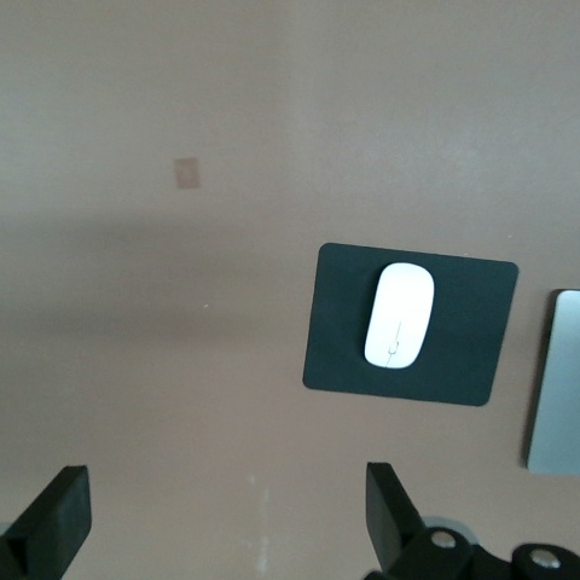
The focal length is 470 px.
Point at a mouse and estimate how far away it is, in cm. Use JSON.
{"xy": [402, 307], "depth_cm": 47.4}
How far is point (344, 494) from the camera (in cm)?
54.7
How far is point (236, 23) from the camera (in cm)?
43.5
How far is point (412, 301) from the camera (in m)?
0.474
